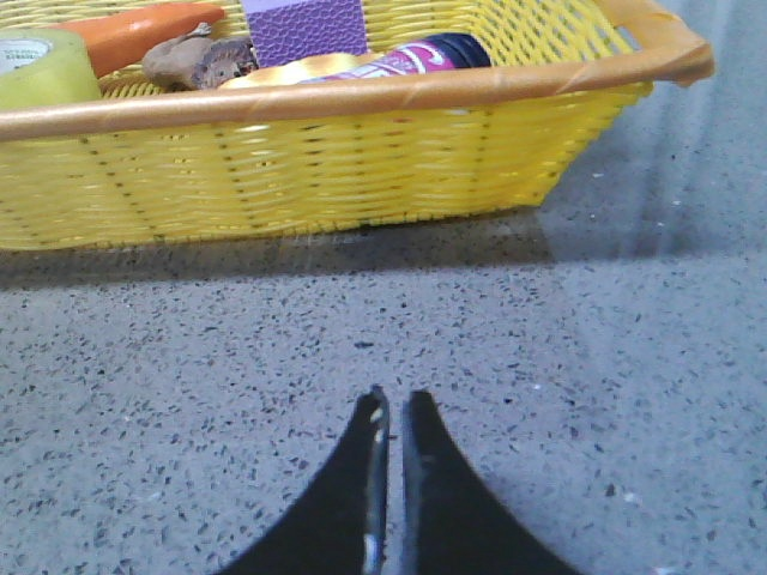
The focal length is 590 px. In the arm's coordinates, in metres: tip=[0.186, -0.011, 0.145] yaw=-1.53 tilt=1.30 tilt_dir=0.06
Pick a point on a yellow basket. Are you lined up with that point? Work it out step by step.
Yellow basket: at (142, 164)
Going straight down, the gripper lands at: (408, 540)
Error right in the picture: about -0.075 m
Error up in the picture: about 0.099 m
Picture right, in the arm's axes = (cos(yaw), sin(yaw)) = (cos(-1.53), sin(-1.53)) = (0.041, -0.999)
Picture up, in the arm's axes = (-sin(yaw), cos(yaw)) = (0.999, 0.041)
Move = error right * picture right + error up * picture up = -0.075 * (0.041, -0.999) + 0.099 * (0.999, 0.041) = (0.096, 0.079) m
Target = tip + move = (0.186, -0.011) + (0.096, 0.079) = (0.282, 0.068) m
Length of the move = sqrt(0.096^2 + 0.079^2) = 0.124 m
Lined up (within 0.02 m)? 0.124 >= 0.02, so no
